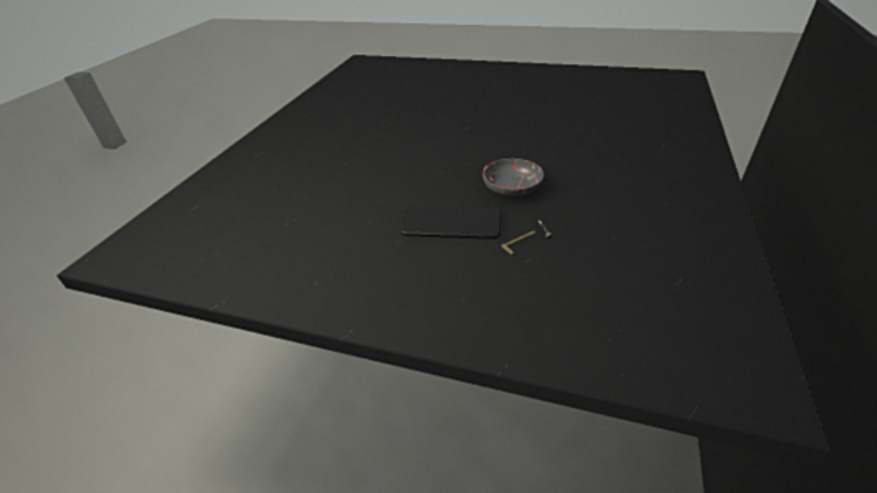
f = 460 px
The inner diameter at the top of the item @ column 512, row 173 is 9.6 cm.
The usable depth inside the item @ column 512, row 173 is 2.5 cm.
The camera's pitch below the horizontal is 40 deg.
